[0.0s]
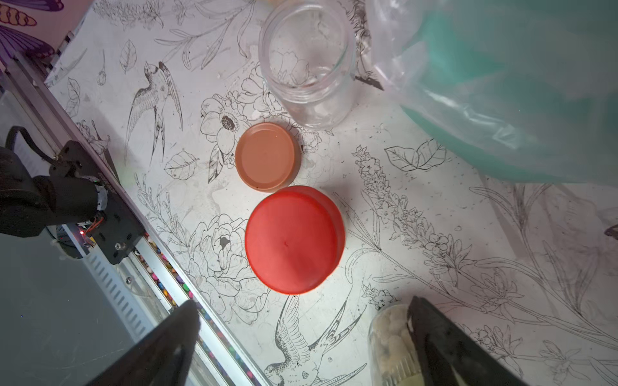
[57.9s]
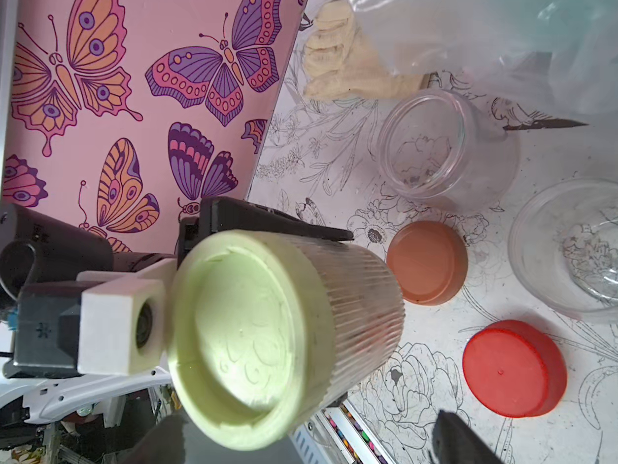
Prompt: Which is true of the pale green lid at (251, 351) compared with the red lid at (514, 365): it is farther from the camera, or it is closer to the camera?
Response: closer

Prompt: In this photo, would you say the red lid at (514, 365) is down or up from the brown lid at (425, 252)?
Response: down

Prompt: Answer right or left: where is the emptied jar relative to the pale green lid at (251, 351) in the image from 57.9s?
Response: right

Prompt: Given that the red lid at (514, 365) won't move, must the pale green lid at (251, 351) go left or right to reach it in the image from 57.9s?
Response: right

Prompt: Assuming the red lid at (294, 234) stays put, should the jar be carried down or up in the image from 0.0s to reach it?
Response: down

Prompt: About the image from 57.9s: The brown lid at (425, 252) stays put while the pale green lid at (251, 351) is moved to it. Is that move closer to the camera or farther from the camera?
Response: farther

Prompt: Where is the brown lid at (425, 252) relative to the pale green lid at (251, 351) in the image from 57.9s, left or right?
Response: right

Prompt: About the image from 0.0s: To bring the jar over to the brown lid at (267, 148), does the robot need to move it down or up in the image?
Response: down

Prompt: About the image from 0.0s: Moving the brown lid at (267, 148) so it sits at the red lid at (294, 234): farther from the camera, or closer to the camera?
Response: closer

